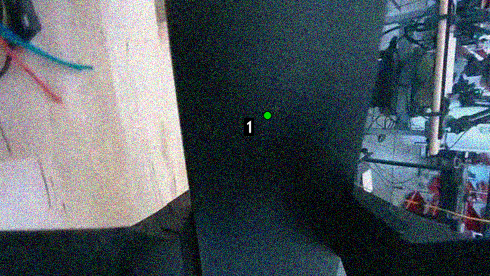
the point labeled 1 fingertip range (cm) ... 5.7
